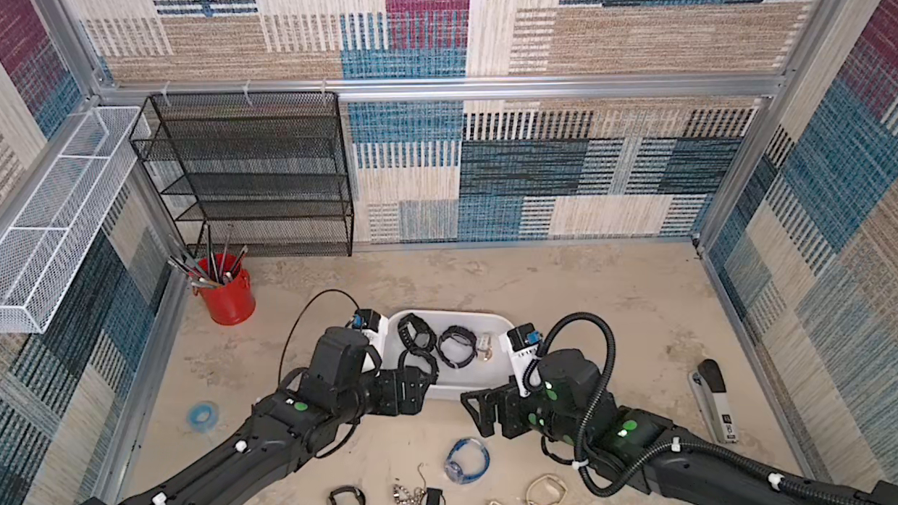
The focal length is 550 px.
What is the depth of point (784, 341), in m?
1.014
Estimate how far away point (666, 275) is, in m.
1.192
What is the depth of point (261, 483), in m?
0.553
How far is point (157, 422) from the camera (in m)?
0.977
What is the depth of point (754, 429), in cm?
94.9
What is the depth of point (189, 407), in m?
0.973
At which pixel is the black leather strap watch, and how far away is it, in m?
(434, 503), 0.877 m
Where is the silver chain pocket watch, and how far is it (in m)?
(401, 495), 0.877 m
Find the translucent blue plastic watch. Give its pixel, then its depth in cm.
(468, 461), 92.0 cm
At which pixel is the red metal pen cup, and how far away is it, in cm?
(231, 301), 110.2 cm
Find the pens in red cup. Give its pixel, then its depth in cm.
(214, 275), 107.0 cm
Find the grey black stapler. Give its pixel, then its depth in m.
(708, 381), 0.965 m
